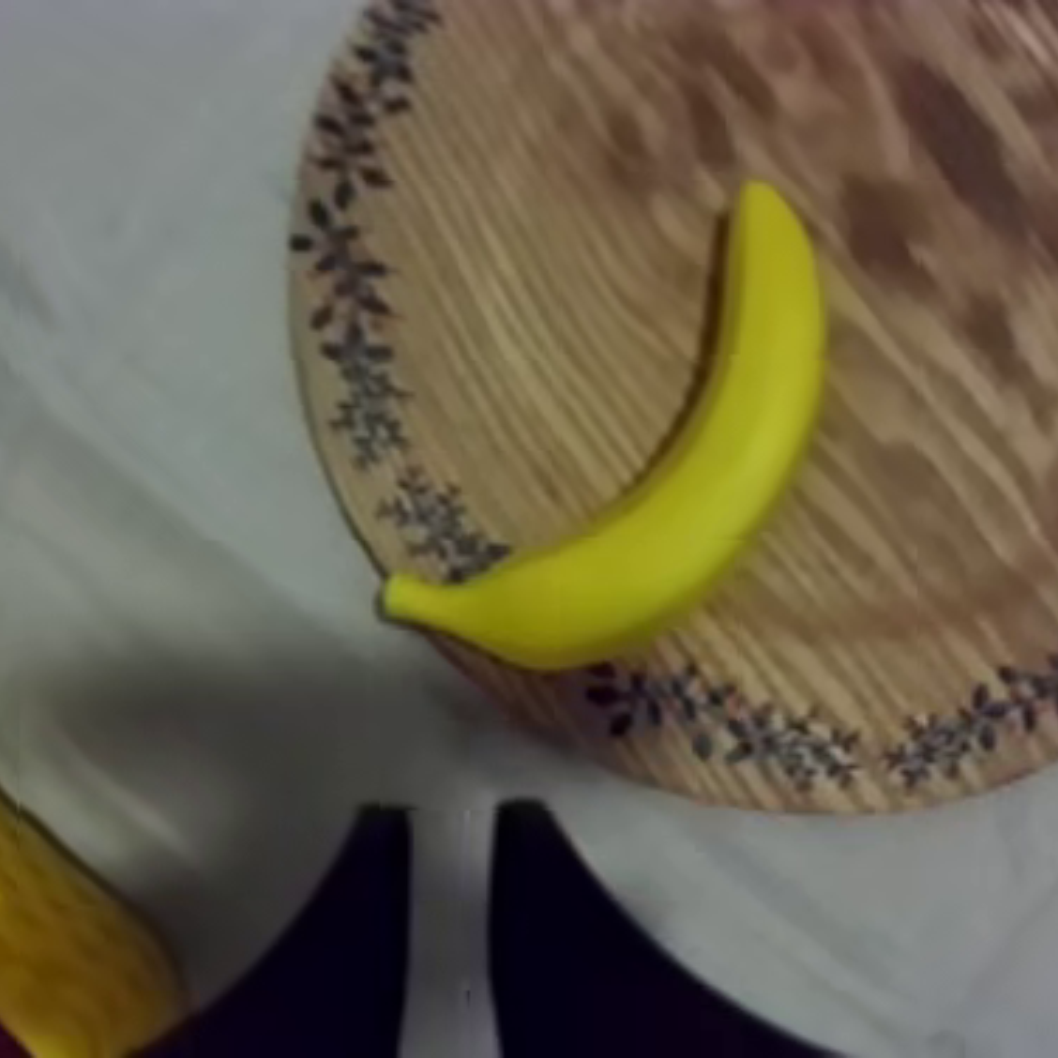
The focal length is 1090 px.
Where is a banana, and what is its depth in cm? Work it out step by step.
Position in the image: (592, 592)
Edges: (489, 651), (820, 286)
Apparent size = √((820 − 489)² + (651 − 286)²) = 493 px
Physical size ≈ 14.4 cm
Depth = focal length × physical size / apparent size = 1090 × 14.4 / 493 = 31.8 cm
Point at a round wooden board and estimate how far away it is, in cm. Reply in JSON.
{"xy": [1011, 144], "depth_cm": 28.9}
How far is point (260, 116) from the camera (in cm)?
33.9
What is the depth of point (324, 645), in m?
0.338
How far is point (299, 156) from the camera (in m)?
0.337
